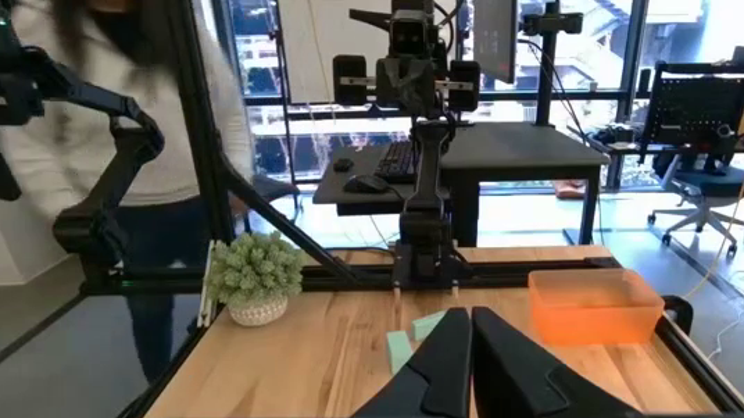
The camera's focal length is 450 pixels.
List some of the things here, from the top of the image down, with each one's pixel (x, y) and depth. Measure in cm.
1. black desk: [482, 152]; 128.2 cm
2. black computer mouse: [357, 184]; 120.8 cm
3. potted green plant: [256, 275]; 69.1 cm
4. orange plastic bin: [612, 306]; 78.0 cm

